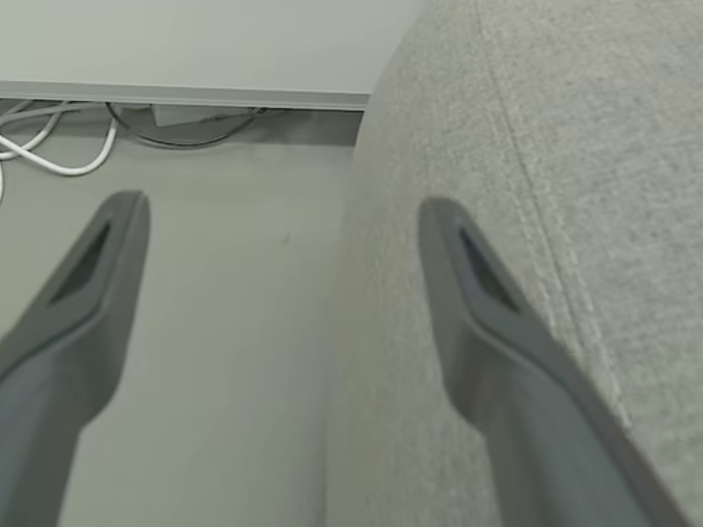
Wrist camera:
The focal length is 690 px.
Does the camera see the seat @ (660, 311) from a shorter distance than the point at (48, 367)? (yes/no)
No.
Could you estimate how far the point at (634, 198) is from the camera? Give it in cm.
About 16.6 cm.
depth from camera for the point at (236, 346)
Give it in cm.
About 54.6 cm.
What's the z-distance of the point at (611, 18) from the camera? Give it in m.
About 0.226 m.
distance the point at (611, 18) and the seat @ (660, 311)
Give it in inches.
About 4.9 in.
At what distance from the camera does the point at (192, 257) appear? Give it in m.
About 0.607 m.
